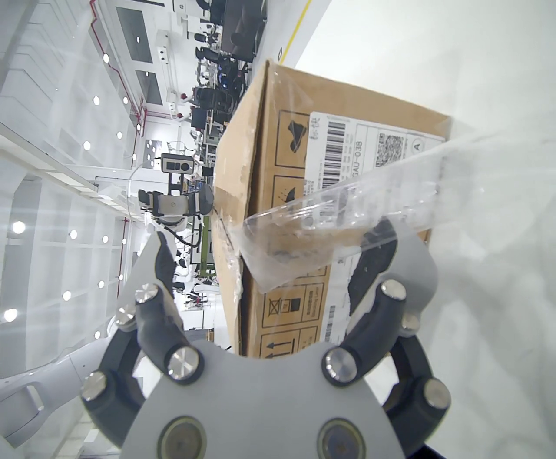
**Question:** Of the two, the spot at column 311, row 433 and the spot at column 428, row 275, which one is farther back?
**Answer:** The spot at column 428, row 275.

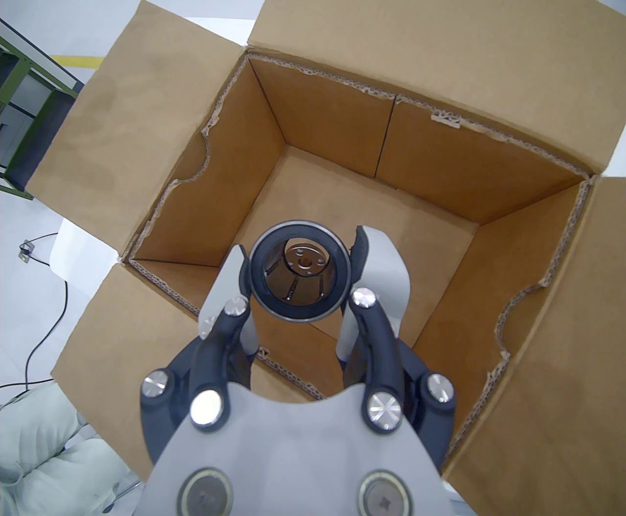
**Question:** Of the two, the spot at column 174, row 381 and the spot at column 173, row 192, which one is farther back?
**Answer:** The spot at column 173, row 192.

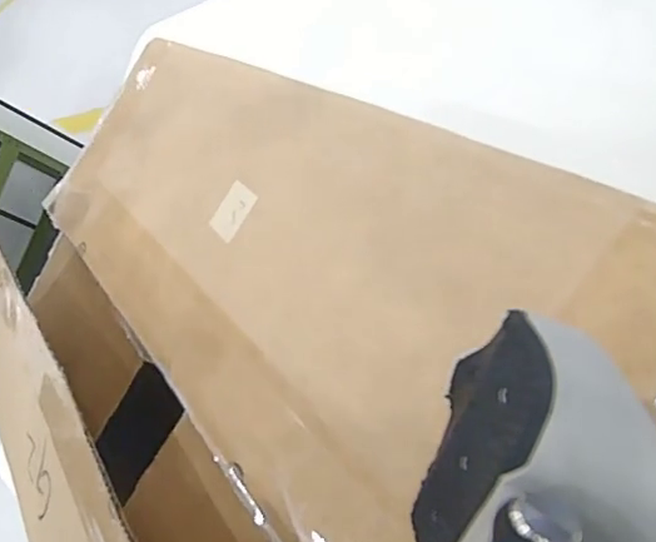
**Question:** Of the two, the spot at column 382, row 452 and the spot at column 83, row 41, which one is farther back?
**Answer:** The spot at column 83, row 41.

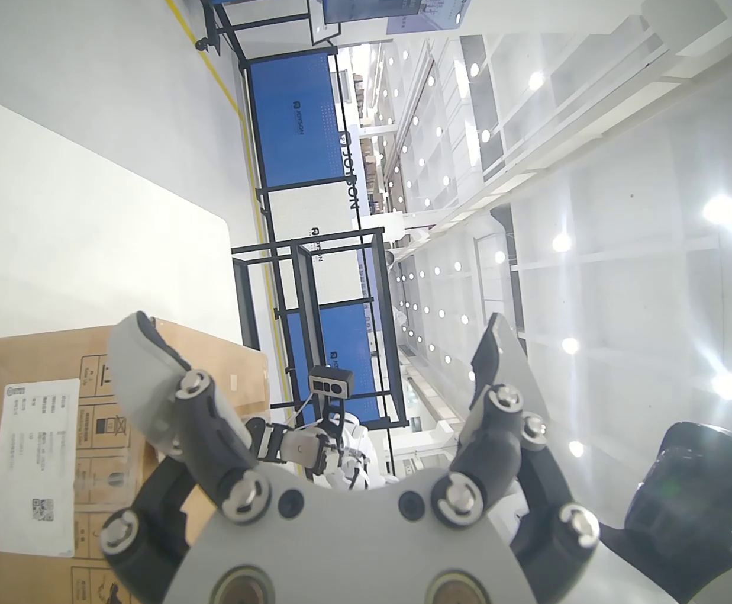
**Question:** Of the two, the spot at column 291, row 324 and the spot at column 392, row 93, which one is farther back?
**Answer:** The spot at column 392, row 93.

